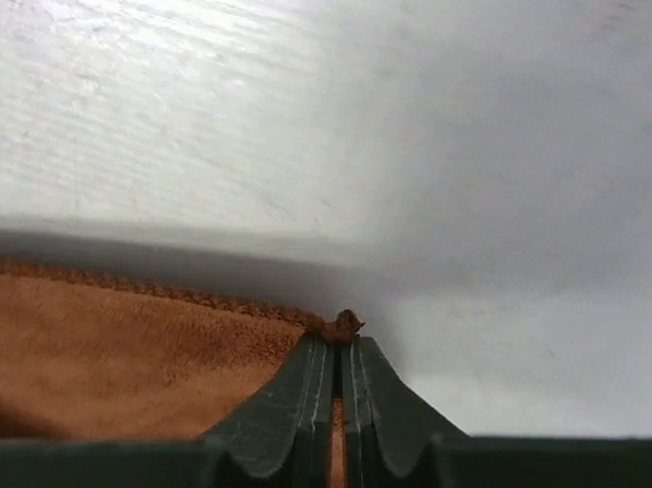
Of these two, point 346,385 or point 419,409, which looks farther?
point 346,385

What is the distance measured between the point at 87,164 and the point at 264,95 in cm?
5.1

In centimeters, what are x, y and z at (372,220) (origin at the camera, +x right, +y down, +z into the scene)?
(1.2, -0.6, 14.5)

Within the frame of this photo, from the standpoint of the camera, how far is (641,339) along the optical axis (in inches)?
6.45

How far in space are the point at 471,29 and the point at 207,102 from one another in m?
0.058

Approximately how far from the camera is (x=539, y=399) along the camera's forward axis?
188 mm

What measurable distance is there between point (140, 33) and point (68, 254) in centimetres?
7.4

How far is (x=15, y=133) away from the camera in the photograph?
0.139 m

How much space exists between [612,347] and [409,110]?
0.101 m

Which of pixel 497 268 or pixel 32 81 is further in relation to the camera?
pixel 497 268

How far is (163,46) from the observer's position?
121mm

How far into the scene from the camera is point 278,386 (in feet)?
0.330

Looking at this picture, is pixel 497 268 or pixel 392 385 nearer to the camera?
pixel 392 385

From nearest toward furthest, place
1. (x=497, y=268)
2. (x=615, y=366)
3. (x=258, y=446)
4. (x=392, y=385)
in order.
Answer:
(x=258, y=446), (x=392, y=385), (x=497, y=268), (x=615, y=366)

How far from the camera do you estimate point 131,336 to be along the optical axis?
169mm

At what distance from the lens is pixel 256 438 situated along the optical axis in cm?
7.7

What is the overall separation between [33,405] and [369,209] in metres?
0.138

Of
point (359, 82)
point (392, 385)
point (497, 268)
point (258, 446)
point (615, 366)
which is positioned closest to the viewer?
point (258, 446)

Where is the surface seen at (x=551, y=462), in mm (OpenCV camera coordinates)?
(13, 12, 31)

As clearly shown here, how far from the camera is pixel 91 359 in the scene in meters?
0.177

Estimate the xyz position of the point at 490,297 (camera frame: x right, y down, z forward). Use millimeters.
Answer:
(46, 15, 159)

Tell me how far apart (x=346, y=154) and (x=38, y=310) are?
10.4cm

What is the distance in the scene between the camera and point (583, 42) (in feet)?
0.365
